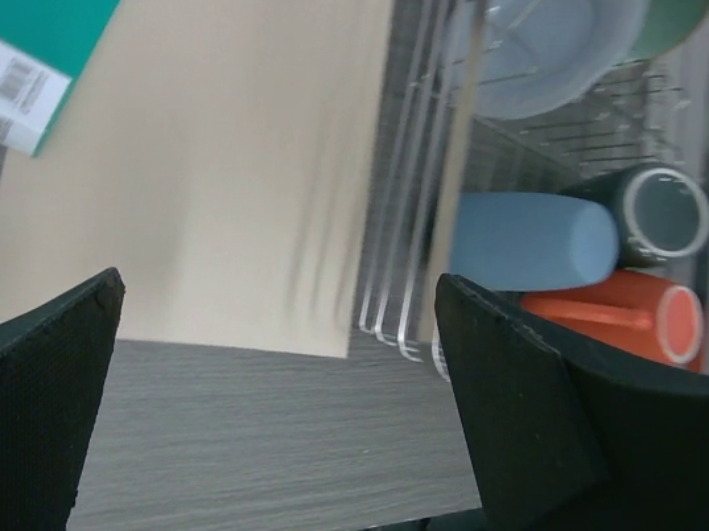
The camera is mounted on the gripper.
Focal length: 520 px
Sweeping a ruler's edge top-to-bottom across the picture, which object does it meet first, the dark mug near column 659, row 208 or the orange handled mug near column 642, row 313?
Answer: The dark mug.
If the blue cup tows the orange handled mug near column 642, row 313 behind it, which way is the pair heading in the image, left or right?
Answer: Left.
Would an arrow drawn from the gripper pointing toward the dark mug near column 659, row 208 aim to the right or left?
Answer: Right.
If a sheet slid horizontally across the camera's lens and covered the blue cup before the orange handled mug near column 642, row 313, which side did it come in from, right or left?
Answer: Left.
